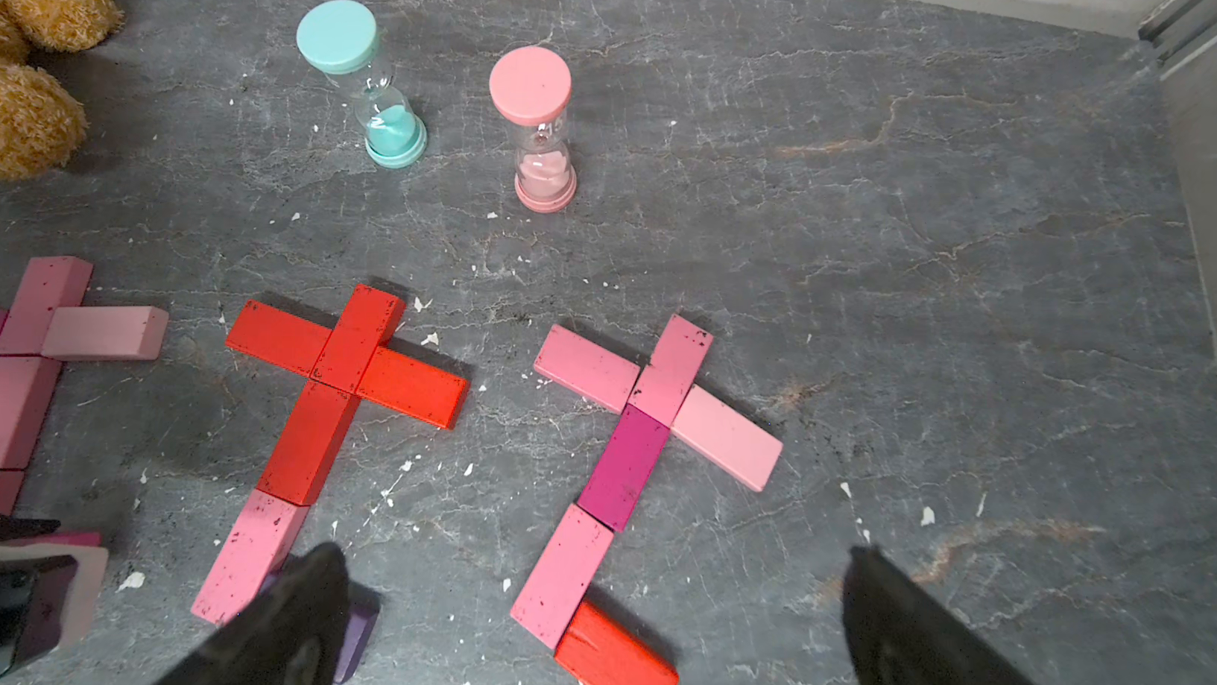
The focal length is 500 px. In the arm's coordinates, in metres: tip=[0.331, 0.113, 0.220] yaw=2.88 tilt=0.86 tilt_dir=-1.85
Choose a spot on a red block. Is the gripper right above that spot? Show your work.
Red block: pixel (611, 663)
Going straight down, the gripper lands at: (598, 528)
Gap right in the image ≈ 0.007 m
Gap up in the image ≈ -0.058 m
Image right, in the arm's axes = (cos(yaw), sin(yaw)) = (cos(2.88), sin(2.88)) = (-0.966, 0.259)
Image up, in the arm's axes = (-sin(yaw), cos(yaw)) = (-0.259, -0.966)
Move = gap right × image right + gap up × image up = 0.007 × (-0.966, 0.259) + (-0.058) × (-0.259, -0.966) = (0.008, 0.058) m
Target = tip + move = (0.331, 0.113) + (0.008, 0.058) = (0.339, 0.171) m
Distance to move = √(0.008² + 0.058²) = 0.059 m
Lined up (within 0.02 m)? 0.059 ≥ 0.02, so no
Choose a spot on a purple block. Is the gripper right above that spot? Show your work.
Purple block: pixel (636, 442)
Going straight down, the gripper lands at: (598, 528)
Gap right in the image ≈ 0.022 m
Gap up in the image ≈ 0.042 m
Image right, in the arm's axes = (cos(yaw), sin(yaw)) = (cos(2.88), sin(2.88)) = (-0.966, 0.259)
Image up, in the arm's axes = (-sin(yaw), cos(yaw)) = (-0.259, -0.966)
Move = gap right × image right + gap up × image up = 0.022 × (-0.966, 0.259) + 0.042 × (-0.259, -0.966) = (-0.032, -0.035) m
Target = tip + move = (0.331, 0.113) + (-0.032, -0.035) = (0.299, 0.078) m
Distance to move = √((-0.032)² + (-0.035)²) = 0.047 m
Lined up (within 0.02 m)? 0.047 ≥ 0.02, so no
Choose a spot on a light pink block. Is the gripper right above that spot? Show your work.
Light pink block: pixel (89, 333)
Going straight down, the gripper lands at: (598, 528)
Gap right in the image ≈ -0.311 m
Gap up in the image ≈ 0.100 m
Image right, in the arm's axes = (cos(yaw), sin(yaw)) = (cos(2.88), sin(2.88)) = (-0.966, 0.259)
Image up, in the arm's axes = (-sin(yaw), cos(yaw)) = (-0.259, -0.966)
Move = gap right × image right + gap up × image up = -0.311 × (-0.966, 0.259) + 0.100 × (-0.259, -0.966) = (0.275, -0.177) m
Target = tip + move = (0.331, 0.113) + (0.275, -0.177) = (0.606, -0.064) m
Distance to move = √(0.275² + (-0.177)²) = 0.327 m
Lined up (within 0.02 m)? 0.327 ≥ 0.02, so no
